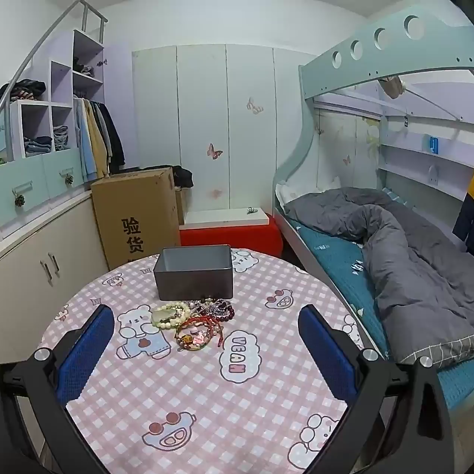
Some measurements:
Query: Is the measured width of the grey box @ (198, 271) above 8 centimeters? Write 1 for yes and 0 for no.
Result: 1
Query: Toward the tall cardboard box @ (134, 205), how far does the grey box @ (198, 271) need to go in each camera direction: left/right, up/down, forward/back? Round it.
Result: left: 38 centimeters, up: 25 centimeters and forward: 81 centimeters
